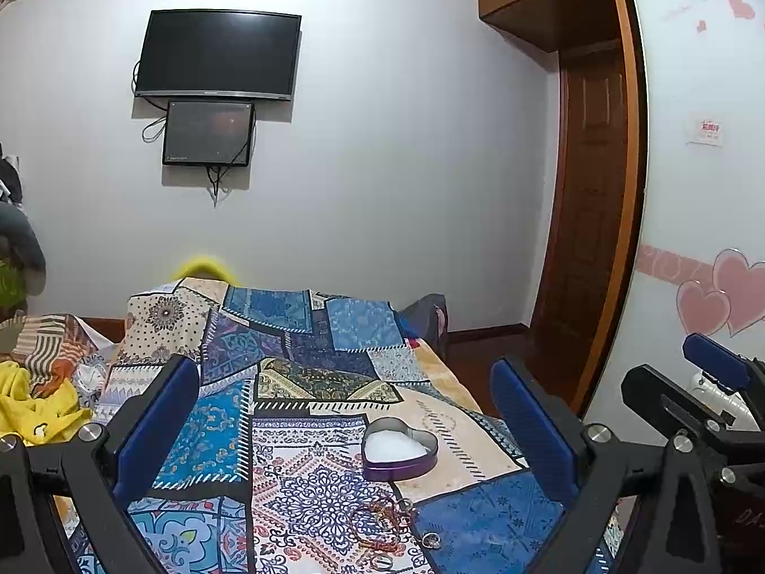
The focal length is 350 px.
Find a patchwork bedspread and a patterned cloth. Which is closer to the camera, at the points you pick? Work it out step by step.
Patchwork bedspread: pixel (247, 514), depth: about 27.3 cm
Patterned cloth: pixel (360, 325), depth: about 96.1 cm
Depths: 27.3 < 96.1
Closer to the camera: patchwork bedspread
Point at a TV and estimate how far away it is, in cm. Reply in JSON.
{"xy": [194, 50], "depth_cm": 123.9}
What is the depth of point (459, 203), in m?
1.869
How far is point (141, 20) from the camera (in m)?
1.166
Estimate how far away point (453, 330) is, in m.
2.088
